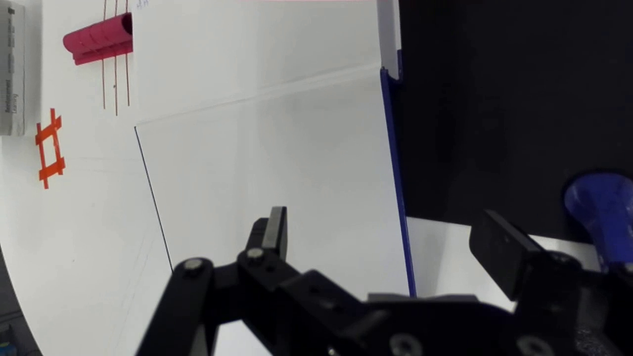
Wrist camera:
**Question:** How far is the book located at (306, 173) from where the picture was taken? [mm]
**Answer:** It's about 244 millimeters away.

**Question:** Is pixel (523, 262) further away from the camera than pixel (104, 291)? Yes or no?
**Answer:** no

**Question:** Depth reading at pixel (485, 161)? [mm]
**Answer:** About 200 millimeters from the camera.

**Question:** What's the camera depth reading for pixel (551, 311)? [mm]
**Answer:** Pixel (551, 311) sits about 84 millimeters away.

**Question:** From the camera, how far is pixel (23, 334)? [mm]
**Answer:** About 2920 millimeters from the camera.

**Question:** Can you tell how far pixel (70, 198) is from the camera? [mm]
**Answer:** Around 535 millimeters.

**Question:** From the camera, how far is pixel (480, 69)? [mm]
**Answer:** Approximately 199 millimeters.

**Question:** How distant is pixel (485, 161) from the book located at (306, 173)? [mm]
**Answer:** Somewhere around 115 millimeters.

